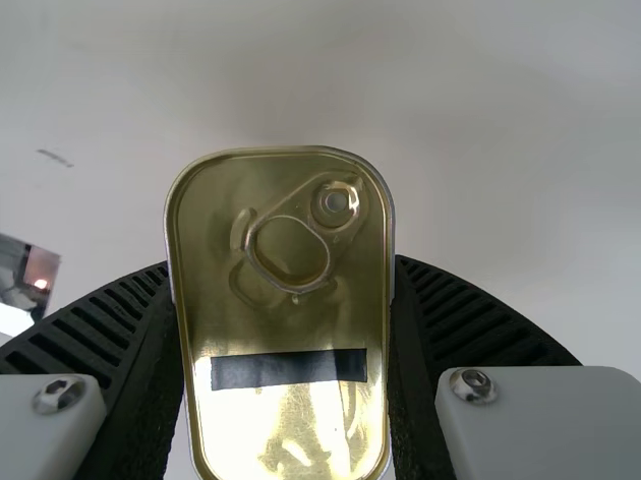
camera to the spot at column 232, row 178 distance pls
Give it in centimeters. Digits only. 9.6
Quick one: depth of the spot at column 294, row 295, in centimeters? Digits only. 10.0
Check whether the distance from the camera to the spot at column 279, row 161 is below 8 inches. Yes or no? Yes.
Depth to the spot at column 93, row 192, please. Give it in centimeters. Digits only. 23.8
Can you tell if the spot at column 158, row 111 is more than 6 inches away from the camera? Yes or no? Yes.
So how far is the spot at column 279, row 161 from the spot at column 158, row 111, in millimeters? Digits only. 169
